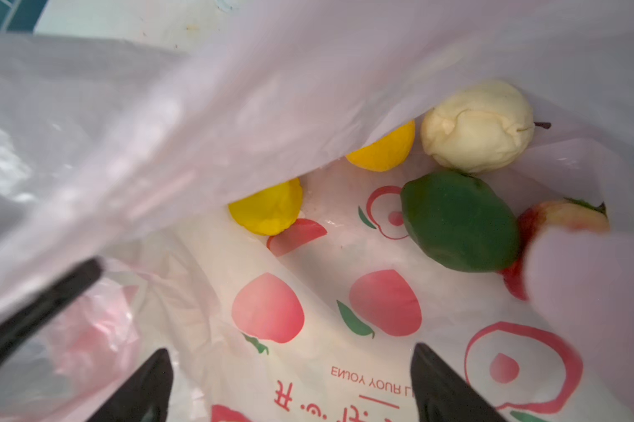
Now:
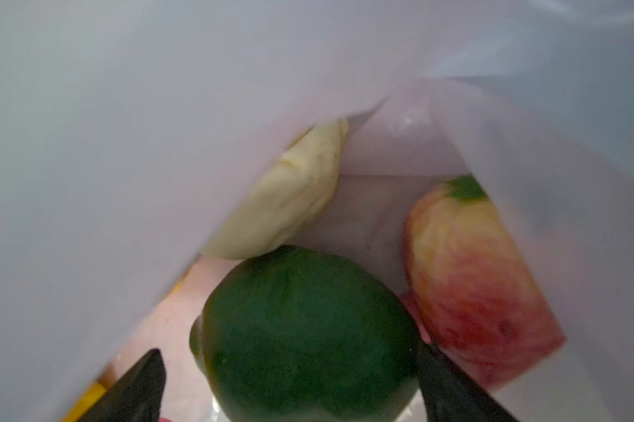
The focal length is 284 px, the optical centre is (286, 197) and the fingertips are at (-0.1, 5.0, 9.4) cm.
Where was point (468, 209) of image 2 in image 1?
[587, 211]
